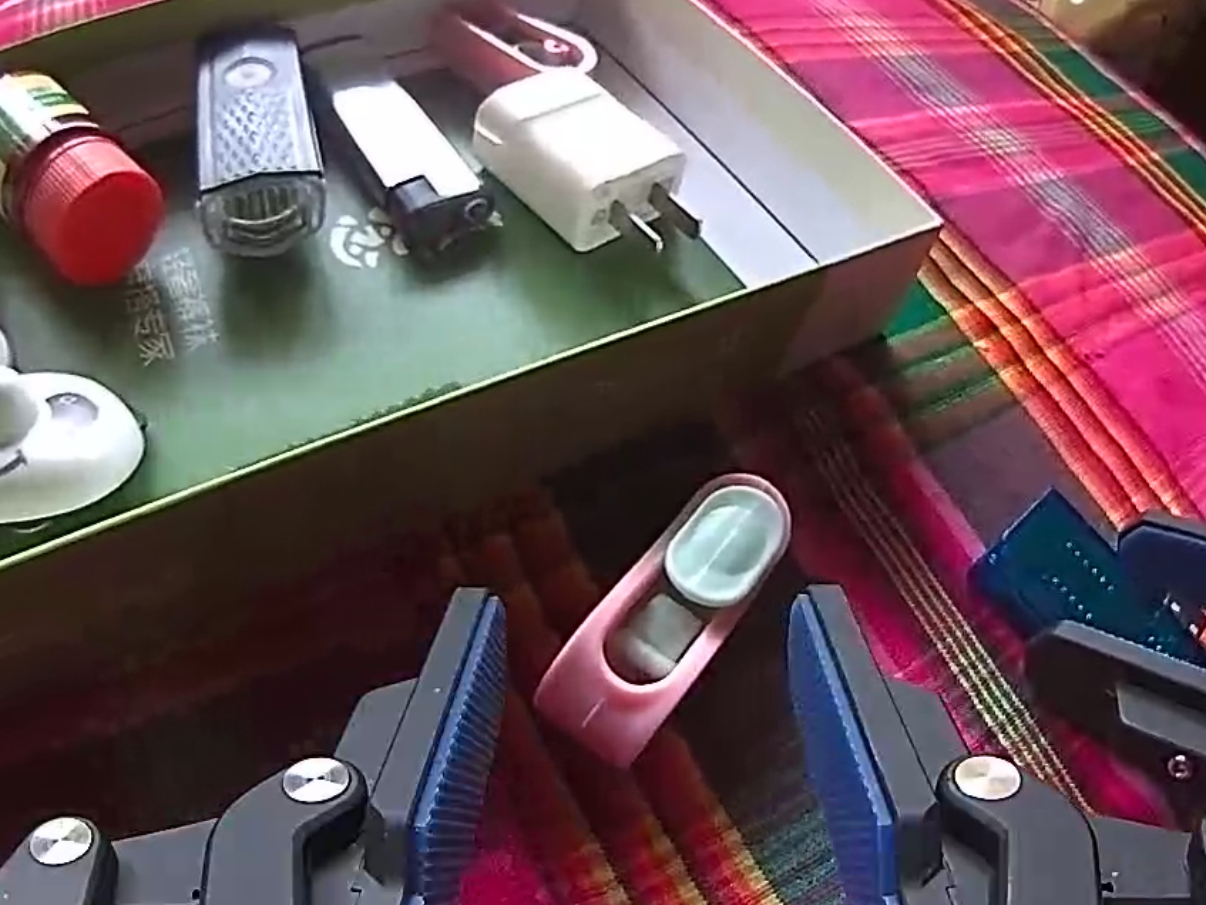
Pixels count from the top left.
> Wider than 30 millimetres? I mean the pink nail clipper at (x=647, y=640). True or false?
false
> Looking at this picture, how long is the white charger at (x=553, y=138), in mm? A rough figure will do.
50 millimetres
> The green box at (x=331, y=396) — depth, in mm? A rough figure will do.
162 millimetres
